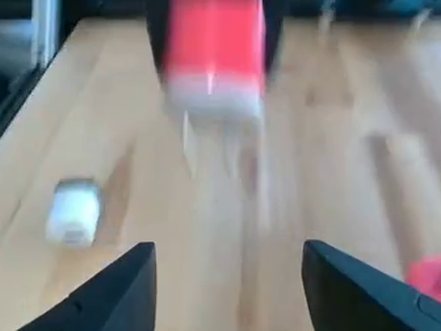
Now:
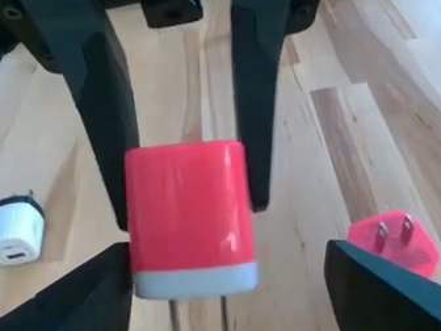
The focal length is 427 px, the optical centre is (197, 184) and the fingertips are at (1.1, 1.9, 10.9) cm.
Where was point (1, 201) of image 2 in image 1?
[63, 181]
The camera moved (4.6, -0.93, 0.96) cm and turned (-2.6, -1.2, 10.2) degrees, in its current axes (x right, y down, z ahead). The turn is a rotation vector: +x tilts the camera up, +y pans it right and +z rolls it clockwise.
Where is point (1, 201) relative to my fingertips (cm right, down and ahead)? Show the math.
In image 1: (63, 181)
Lens distortion: small
Corrected for the turn = (63, 181) rotated by (2.6, 1.2, -10.2) degrees = (73, 185)
Parallax in x = 73 − 1 = 72 px
Pixels from centre = 73 − 197 = -124 px
Depth = (focal length × move right − pixels from centre × move ahead) / parallax = (427 × 4.6 − (-124) × 0.96) / 72 = (1964.2 − (-119.04)) / 72 = 2083.24 / 72 = 28.9 cm
Right of the camera = (x − centre x) × depth / focal length = (1 − 197) × 28.9 / 427 = -13.3 cm
Down from the camera = (y − centre y) × depth / focal length = (201 − 184) × 28.9 / 427 = 1.2 cm
Offset = (right, down, depth) − fingertips = (-13.3, 1.2, 28.9) − (1.1, 1.9, 10.9) = (-14.4, -0.7, 18.0) cm
Between the fingers? no
